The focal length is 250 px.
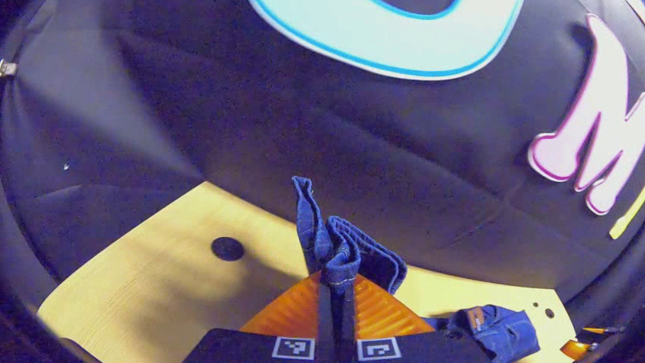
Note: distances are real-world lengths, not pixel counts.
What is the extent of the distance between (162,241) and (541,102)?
26.38 inches

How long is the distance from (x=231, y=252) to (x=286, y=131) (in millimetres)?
269

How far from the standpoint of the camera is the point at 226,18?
0.841 feet

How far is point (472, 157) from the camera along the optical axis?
31.0 cm

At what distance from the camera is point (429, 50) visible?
8.96 inches

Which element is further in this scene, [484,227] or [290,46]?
[484,227]

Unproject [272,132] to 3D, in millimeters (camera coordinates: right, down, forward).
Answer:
(-81, -88, 378)

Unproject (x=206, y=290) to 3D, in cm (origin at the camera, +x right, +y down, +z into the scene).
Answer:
(-18.8, 20.1, 32.8)

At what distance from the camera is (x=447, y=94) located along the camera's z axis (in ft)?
0.857

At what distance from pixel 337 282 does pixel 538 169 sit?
38.3 centimetres

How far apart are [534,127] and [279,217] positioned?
0.550 meters

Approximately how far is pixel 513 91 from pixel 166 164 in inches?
26.19

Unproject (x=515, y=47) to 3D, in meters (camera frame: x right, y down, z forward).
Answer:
(0.242, -0.186, 0.189)

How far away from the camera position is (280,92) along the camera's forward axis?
1.061 ft

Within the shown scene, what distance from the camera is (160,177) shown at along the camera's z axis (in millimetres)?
486

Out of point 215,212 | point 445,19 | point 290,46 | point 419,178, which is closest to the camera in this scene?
point 445,19

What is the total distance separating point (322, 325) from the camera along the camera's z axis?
0.080 meters

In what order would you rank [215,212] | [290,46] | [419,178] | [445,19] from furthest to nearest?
[215,212], [419,178], [290,46], [445,19]

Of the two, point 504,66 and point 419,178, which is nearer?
point 504,66

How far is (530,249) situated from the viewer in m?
0.396

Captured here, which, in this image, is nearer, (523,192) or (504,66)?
(504,66)

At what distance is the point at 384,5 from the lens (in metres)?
0.203

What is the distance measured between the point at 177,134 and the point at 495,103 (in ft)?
1.868
